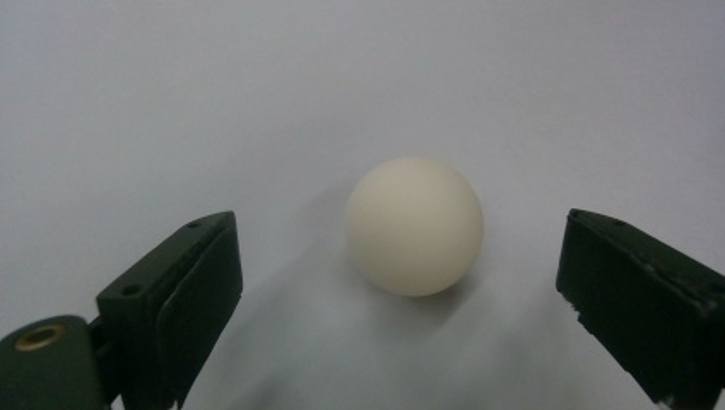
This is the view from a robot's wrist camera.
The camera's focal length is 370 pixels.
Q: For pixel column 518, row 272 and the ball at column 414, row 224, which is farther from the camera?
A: Pixel column 518, row 272
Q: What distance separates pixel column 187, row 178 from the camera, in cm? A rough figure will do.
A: 13 centimeters
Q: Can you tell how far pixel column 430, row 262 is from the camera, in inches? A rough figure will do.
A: 4 inches
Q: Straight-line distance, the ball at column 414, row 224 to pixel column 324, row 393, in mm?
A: 51 millimeters
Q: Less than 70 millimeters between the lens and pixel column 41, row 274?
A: No
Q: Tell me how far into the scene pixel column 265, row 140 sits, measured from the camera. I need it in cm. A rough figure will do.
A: 15 centimeters
